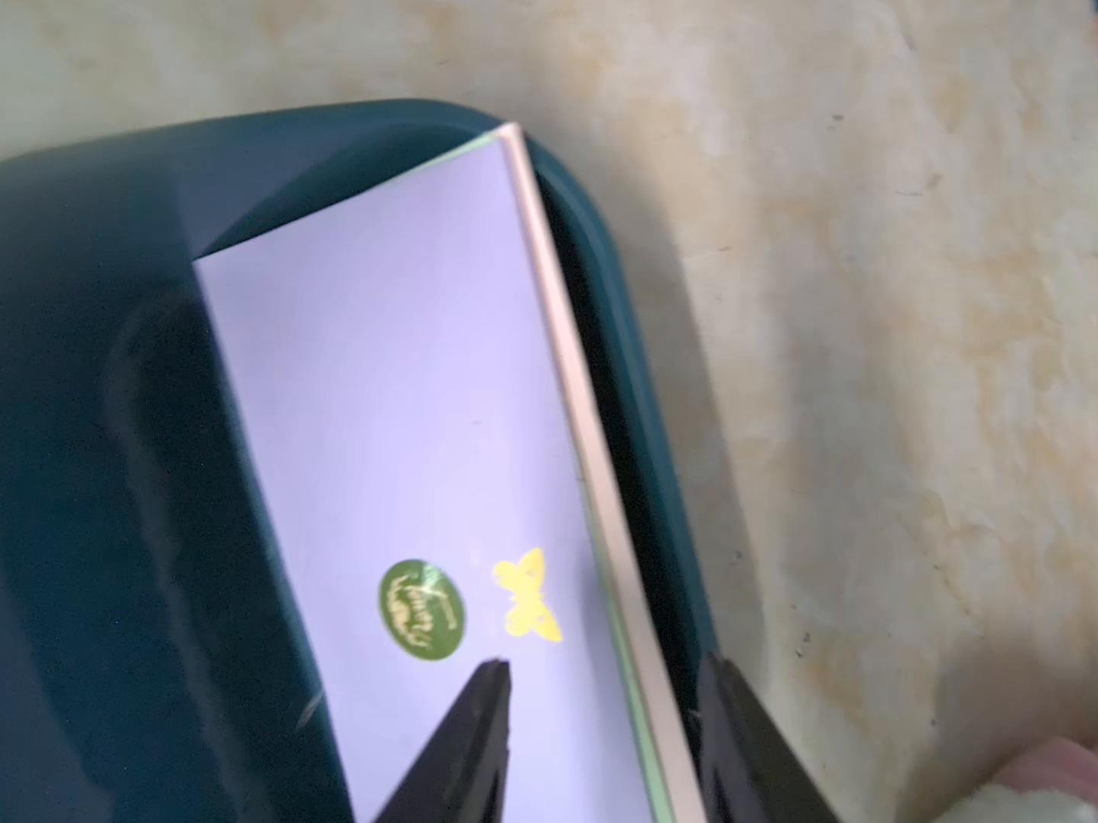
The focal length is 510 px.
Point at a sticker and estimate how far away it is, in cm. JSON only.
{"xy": [423, 607], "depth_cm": 14.4}
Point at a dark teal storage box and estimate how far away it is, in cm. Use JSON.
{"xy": [117, 684], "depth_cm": 13.0}
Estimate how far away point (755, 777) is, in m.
0.065
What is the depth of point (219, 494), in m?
0.160
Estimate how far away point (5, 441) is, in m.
0.115
